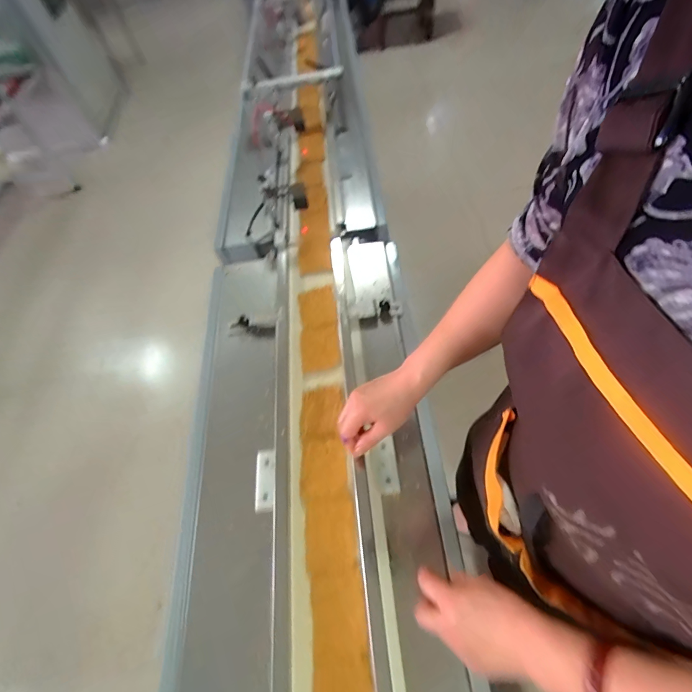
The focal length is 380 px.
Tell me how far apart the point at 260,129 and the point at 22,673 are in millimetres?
1692

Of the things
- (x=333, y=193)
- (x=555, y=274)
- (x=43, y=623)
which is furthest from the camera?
(x=43, y=623)

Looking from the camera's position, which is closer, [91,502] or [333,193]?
[333,193]

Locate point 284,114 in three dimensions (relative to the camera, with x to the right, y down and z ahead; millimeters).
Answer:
(-154, -578, 940)

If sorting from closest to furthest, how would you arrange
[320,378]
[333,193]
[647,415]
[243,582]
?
1. [647,415]
2. [243,582]
3. [320,378]
4. [333,193]

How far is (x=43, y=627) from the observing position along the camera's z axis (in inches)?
39.75

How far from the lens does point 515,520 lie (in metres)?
0.420

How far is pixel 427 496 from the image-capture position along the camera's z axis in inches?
21.33

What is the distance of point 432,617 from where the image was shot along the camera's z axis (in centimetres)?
42.2

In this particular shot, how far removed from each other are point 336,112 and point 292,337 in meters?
0.763

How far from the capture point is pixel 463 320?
1.498 feet

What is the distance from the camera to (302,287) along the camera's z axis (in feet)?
2.428

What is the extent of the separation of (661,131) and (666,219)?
0.136 ft

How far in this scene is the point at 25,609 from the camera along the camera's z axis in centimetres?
99.6

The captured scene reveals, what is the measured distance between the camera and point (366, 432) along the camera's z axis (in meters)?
0.500

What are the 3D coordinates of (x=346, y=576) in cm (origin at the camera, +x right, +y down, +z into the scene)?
(0.0, 29.9, 48.8)

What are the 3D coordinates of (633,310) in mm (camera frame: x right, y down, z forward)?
(145, -18, 190)

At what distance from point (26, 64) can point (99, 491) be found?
188.3cm

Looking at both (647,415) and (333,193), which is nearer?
(647,415)

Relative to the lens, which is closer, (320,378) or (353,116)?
(320,378)

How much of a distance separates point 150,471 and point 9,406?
2.852 ft

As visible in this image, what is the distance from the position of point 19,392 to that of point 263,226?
4.884 feet

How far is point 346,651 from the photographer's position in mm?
443
